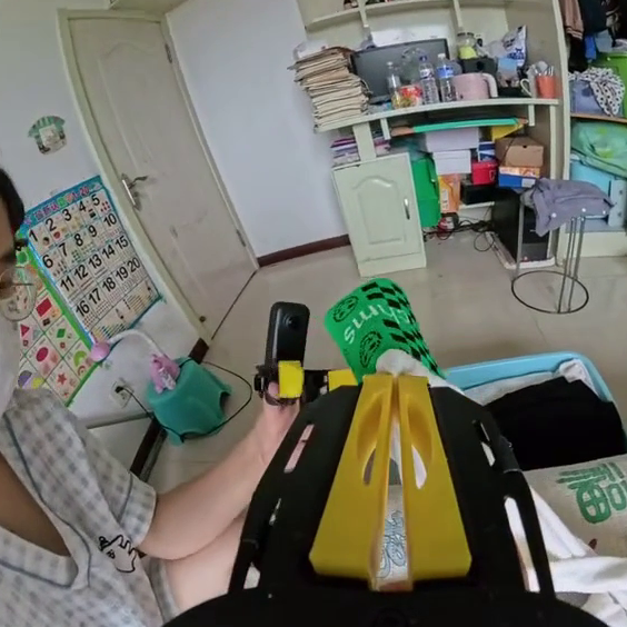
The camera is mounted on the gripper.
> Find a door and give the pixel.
(167, 166)
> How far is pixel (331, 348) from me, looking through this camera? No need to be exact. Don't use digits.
One hundred seventy-five centimetres
